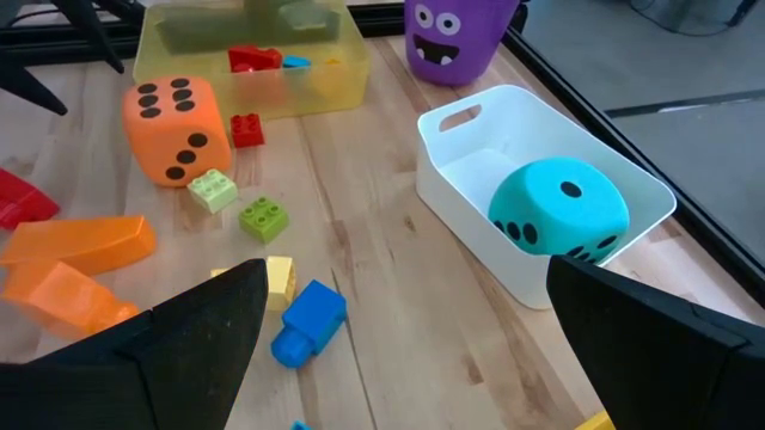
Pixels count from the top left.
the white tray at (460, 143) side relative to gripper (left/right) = right
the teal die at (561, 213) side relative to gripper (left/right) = right
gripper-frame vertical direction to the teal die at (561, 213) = down
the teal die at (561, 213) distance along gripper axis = 17.2 centimetres
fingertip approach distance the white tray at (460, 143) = 32.4 centimetres
